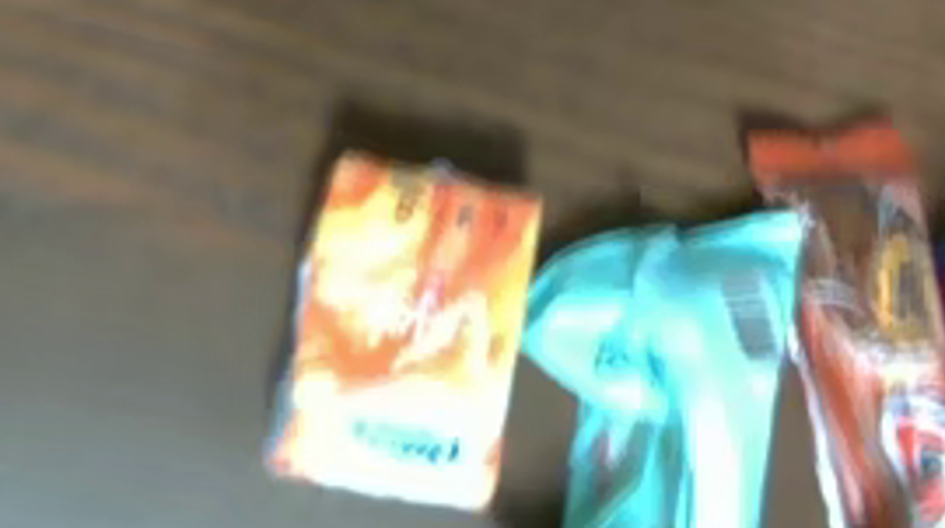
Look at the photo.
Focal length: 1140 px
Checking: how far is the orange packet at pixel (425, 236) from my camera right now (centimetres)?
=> Depth: 26.4 centimetres.
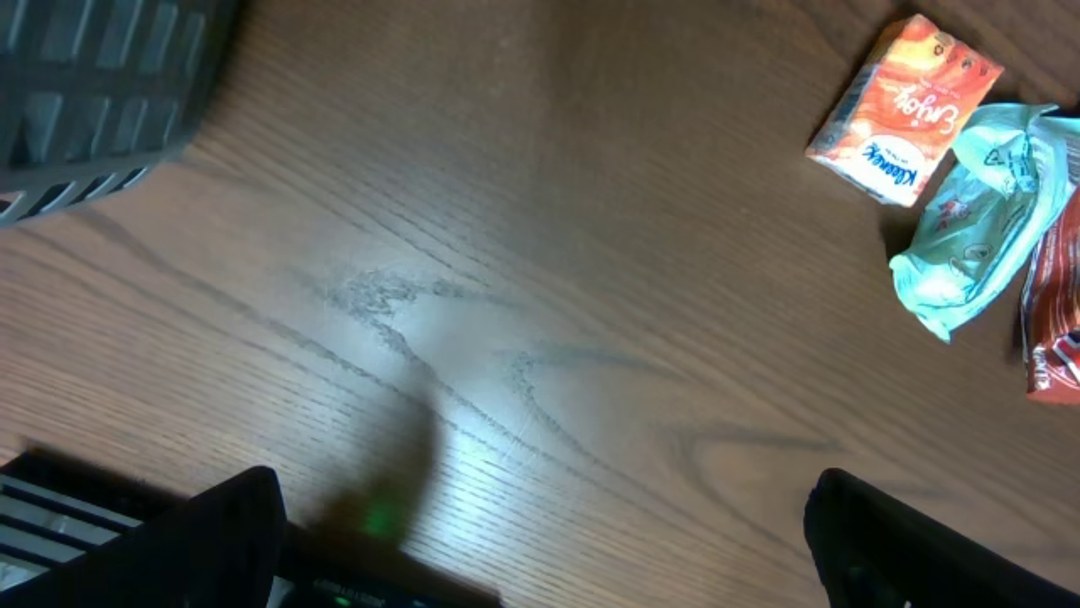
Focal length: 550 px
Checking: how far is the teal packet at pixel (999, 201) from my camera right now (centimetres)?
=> Depth: 26.9 centimetres.
